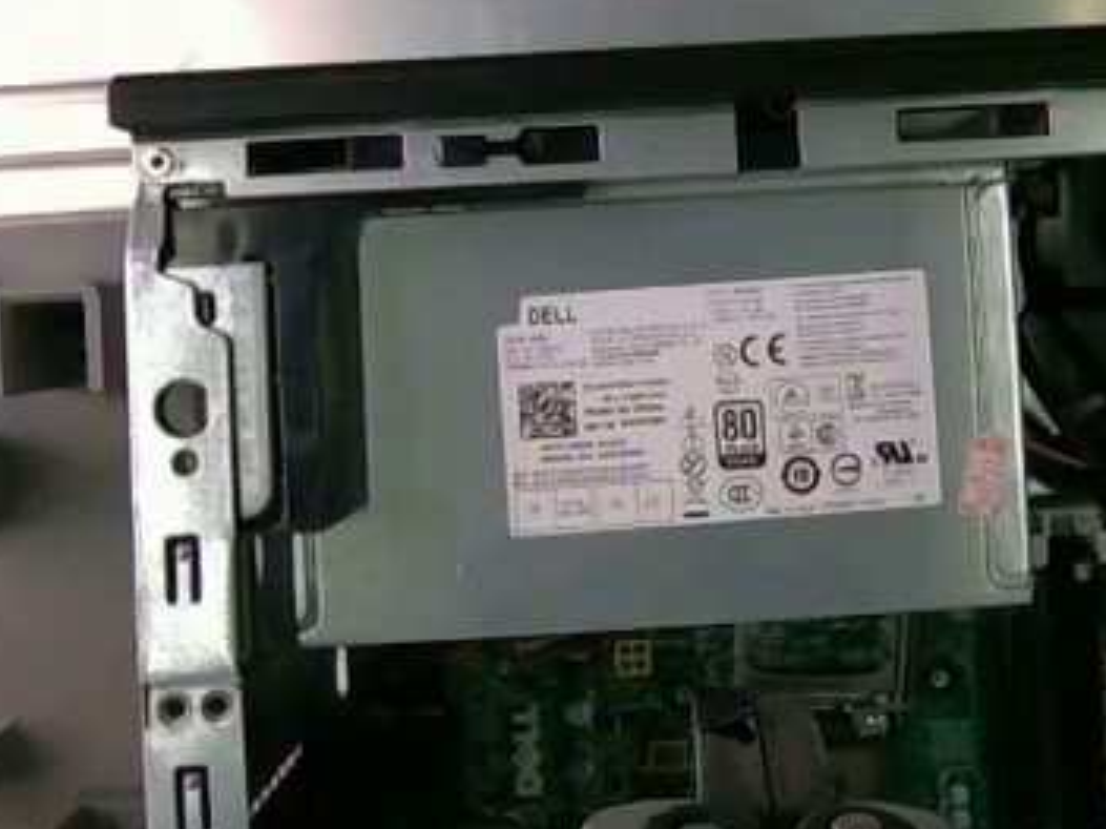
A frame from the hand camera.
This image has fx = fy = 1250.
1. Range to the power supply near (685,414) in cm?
22.3
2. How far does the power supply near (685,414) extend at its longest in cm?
11.6
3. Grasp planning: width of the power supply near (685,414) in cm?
7.7
